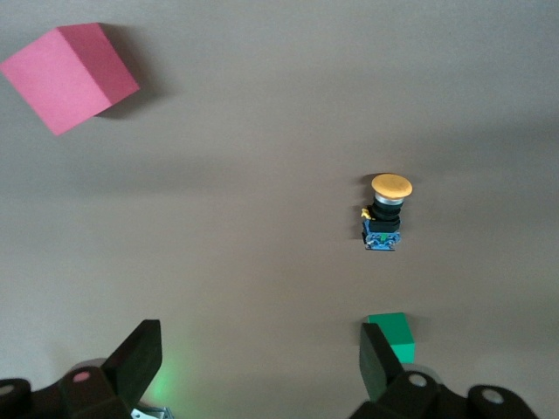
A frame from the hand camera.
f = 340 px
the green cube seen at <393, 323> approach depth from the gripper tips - 27.2 cm.
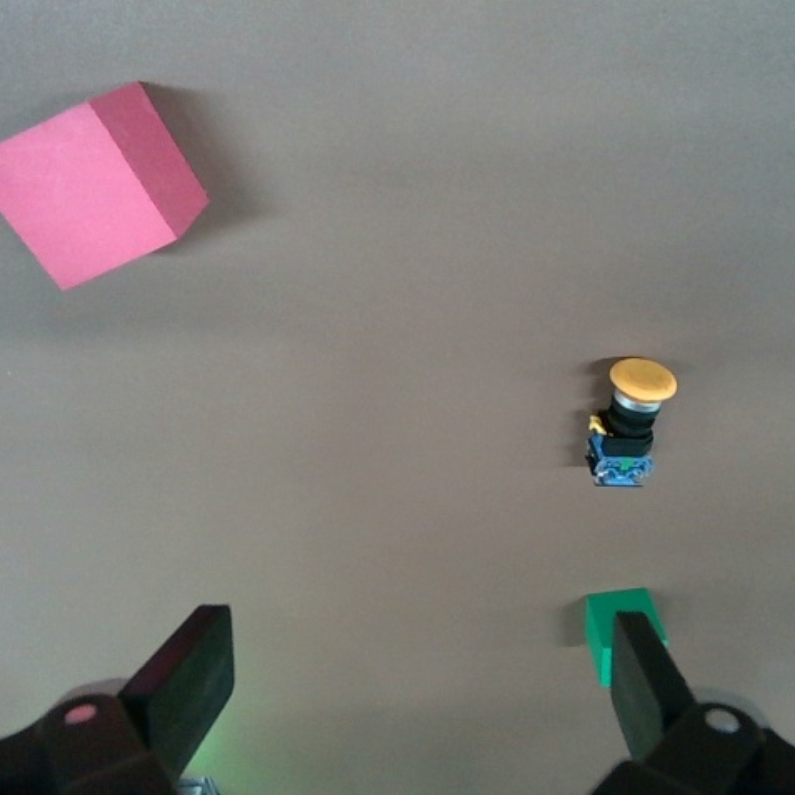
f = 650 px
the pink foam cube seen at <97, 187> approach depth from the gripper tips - 10.7 cm.
